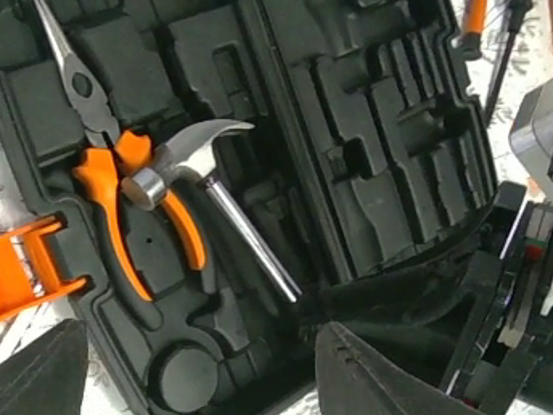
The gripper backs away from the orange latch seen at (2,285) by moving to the right.
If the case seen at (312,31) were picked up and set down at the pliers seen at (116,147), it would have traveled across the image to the left.
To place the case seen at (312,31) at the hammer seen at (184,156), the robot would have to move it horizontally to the left in the image.
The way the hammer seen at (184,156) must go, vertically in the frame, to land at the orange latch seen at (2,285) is down.
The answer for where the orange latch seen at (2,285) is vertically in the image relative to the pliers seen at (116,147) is down.
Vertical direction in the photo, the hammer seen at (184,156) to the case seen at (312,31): up.
